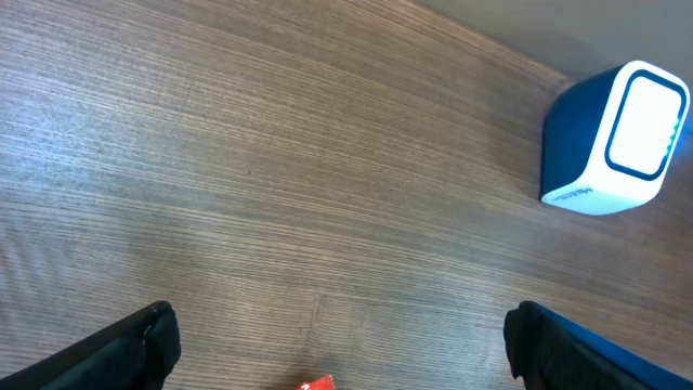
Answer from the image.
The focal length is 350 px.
Depth estimate for point (375, 295), please. Reply in plain English.
Answer:
The camera is 27.6 centimeters from point (375, 295).
Could you estimate how much farther point (646, 353) is from the camera than point (42, 77)? Reply in plain English.
Answer:
Point (646, 353) is farther by 13.1 centimeters.
does point (260, 131) sit closer to the lens than point (659, 278) does
(Y/N)
Answer:
Y
